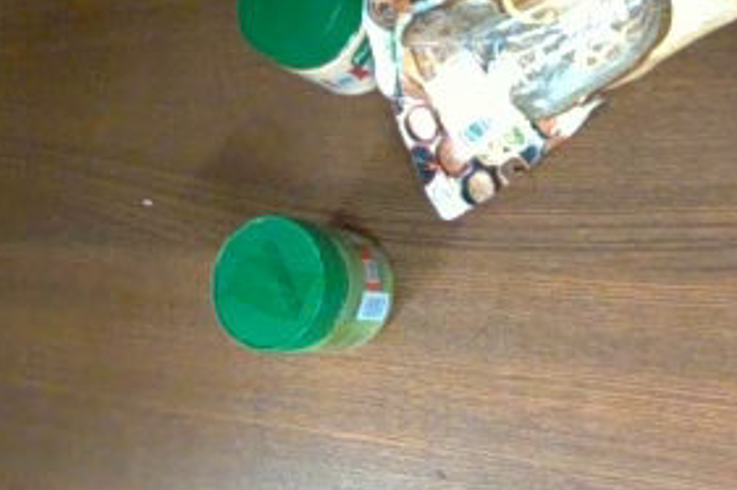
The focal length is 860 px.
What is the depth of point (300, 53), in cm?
44.8
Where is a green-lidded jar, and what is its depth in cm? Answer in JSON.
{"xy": [302, 276], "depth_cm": 41.1}
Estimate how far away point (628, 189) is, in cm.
43.6
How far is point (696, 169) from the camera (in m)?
0.424
